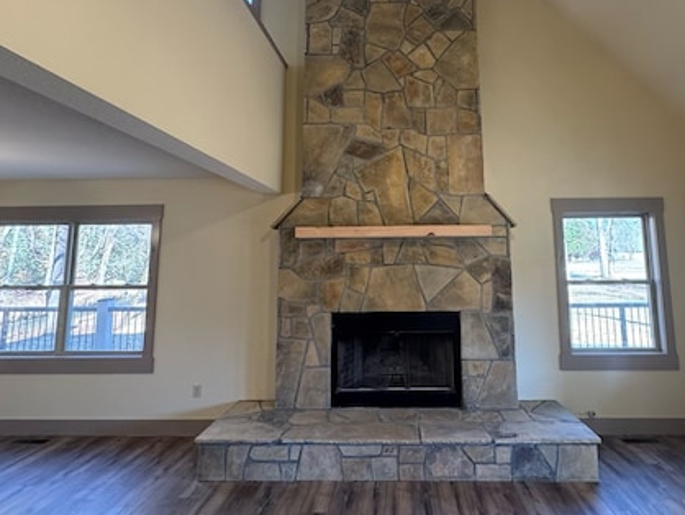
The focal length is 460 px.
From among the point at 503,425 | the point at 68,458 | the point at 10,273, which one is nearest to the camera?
the point at 503,425

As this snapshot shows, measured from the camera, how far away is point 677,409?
4111mm

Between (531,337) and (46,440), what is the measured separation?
463 centimetres

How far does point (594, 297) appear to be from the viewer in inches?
169

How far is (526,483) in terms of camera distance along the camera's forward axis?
11.2ft

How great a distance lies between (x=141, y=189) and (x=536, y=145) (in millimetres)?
4058

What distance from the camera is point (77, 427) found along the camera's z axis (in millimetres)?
4929

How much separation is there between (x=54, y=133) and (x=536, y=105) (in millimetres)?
4129

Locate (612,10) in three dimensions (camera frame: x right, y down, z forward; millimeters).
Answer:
(2379, -2173, 3570)

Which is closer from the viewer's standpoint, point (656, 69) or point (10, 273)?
point (656, 69)

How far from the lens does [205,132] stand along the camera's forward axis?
9.08ft

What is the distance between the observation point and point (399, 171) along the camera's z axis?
14.1ft

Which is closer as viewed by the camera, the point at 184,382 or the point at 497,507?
the point at 497,507

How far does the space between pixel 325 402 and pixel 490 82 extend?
3485 millimetres

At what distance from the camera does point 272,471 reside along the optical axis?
3683 mm

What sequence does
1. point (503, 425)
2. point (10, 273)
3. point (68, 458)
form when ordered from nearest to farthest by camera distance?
1. point (503, 425)
2. point (68, 458)
3. point (10, 273)

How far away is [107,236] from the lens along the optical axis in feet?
16.6

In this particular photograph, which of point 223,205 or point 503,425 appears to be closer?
point 503,425

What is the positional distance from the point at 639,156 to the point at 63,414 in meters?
6.16

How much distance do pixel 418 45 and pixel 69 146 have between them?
3.14 meters

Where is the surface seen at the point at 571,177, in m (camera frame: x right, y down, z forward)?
(2.28, -0.80, 4.27)

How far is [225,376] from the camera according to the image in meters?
4.76

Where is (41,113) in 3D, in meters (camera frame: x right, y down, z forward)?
(-1.82, -0.90, 2.96)
